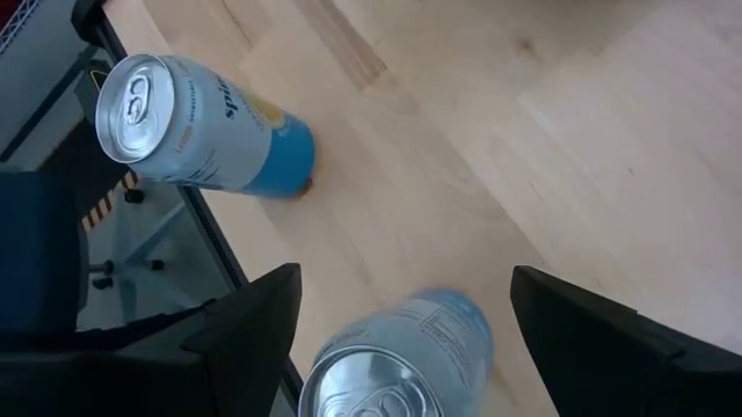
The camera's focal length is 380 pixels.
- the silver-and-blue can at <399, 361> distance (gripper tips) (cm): 3.6
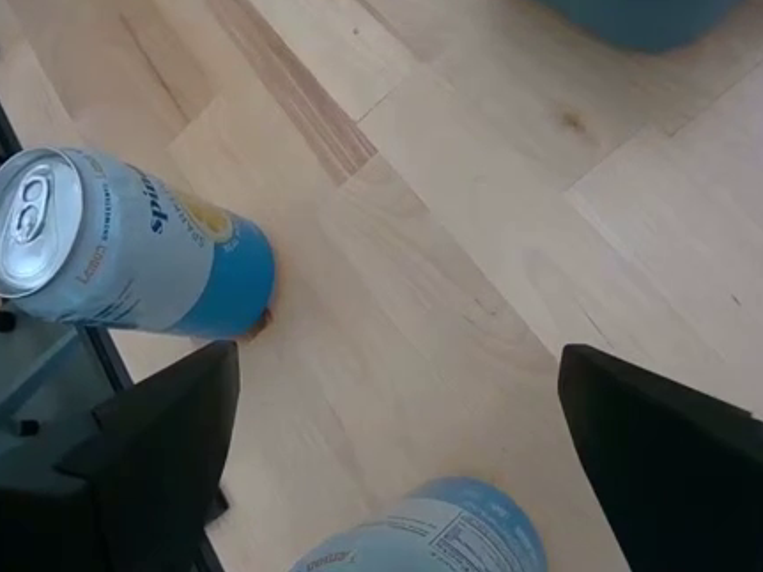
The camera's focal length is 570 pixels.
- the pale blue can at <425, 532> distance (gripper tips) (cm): 6.9
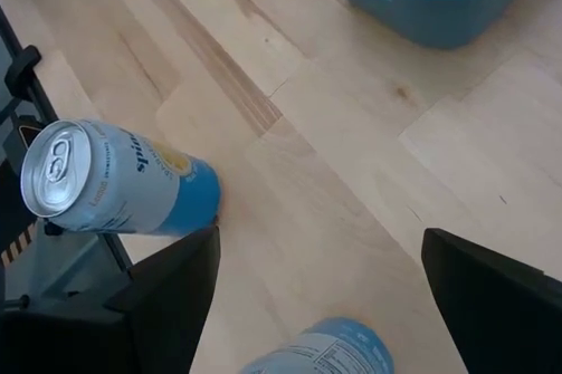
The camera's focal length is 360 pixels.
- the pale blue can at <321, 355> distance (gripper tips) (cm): 7.5
